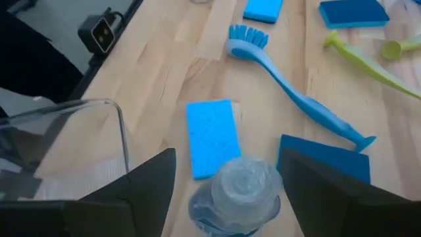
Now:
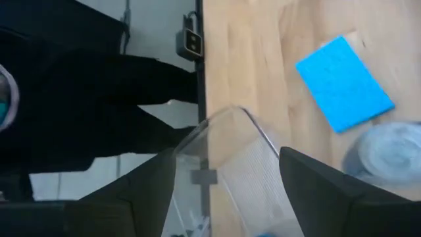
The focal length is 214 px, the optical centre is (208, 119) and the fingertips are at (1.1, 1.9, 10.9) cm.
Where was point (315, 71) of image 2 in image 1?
[199, 116]
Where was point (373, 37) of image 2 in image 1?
[248, 113]
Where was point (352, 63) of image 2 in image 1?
[228, 123]
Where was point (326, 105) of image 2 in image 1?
[196, 148]
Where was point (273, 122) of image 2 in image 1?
[142, 146]
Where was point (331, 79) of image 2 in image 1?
[209, 128]
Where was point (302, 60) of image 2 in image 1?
[194, 103]
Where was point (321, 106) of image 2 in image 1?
[192, 148]
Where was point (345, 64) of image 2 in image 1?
[223, 122]
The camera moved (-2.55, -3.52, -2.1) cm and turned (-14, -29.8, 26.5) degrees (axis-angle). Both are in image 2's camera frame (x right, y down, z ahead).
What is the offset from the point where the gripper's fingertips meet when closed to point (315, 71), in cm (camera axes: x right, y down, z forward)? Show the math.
Match in image 1: (199, 116)
Lens distortion: small
Without the rotation = (199, 116) rotated by (14, 29.8, -26.5) degrees = (303, 36)
Parallax in y = 36 − 71 = -35 px
Pixels from centre = 36 − 119 = -83 px
Depth = (focal length × move down − pixels from centre × move ahead) ÷ parallax = (214 × (-3.52) − (-83) × (-2.1)) ÷ (-35) = (-753.28 − 174.3) ÷ (-35) = -927.58 ÷ (-35) = 26.5 cm
Right of the camera ≈ 13.4 cm
Down from the camera ≈ -6.0 cm
Offset = (right, down, depth) − fingertips = (13.4, -6.0, 26.5) − (1.1, 1.9, 10.9) = (12.3, -7.9, 15.6) cm
Is that point where the fingertips would close? no
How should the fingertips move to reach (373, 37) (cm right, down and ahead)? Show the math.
Match in image 1: (248, 113)
Lens distortion: small
Without the rotation = (248, 113) rotated by (14, 29.8, -26.5) degrees = (367, -5)
Parallax in y = -5 − 37 = -42 px
Pixels from centre = -5 − 119 = -124 px
Depth = (focal length × move down − pixels from centre × move ahead) ÷ parallax = (214 × (-3.52) − (-124) × (-2.1)) ÷ (-42) = (-753.28 − 260.4) ÷ (-42) = -1013.68 ÷ (-42) = 24.1 cm
Right of the camera ≈ 18.9 cm
Down from the camera ≈ -9.4 cm
Offset = (right, down, depth) − fingertips = (18.9, -9.4, 24.1) − (1.1, 1.9, 10.9) = (17.8, -11.3, 13.2) cm
Is that point where the fingertips would close? no
